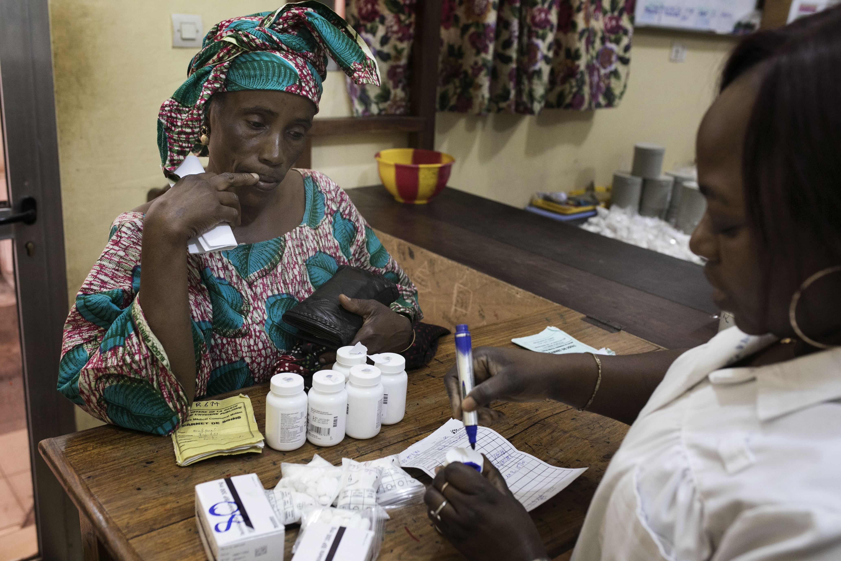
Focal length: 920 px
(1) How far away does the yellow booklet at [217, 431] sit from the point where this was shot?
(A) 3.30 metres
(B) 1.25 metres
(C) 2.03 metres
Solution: B
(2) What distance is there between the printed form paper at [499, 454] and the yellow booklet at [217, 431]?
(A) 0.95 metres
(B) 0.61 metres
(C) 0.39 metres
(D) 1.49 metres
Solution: C
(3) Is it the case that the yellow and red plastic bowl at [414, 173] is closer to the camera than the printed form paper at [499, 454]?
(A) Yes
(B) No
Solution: B
